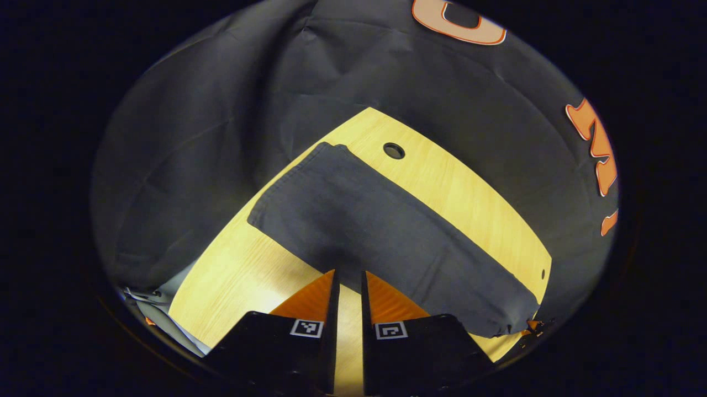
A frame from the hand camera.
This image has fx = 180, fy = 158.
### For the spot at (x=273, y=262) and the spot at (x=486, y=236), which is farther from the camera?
Farther: the spot at (x=486, y=236)

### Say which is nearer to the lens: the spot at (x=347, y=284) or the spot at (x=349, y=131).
The spot at (x=347, y=284) is closer.

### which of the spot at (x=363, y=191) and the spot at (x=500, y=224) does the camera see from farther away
The spot at (x=500, y=224), by depth.

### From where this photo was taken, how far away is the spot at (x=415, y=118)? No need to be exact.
It's about 43 cm away.

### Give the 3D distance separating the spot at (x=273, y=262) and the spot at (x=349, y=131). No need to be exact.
Straight line: 33 cm.

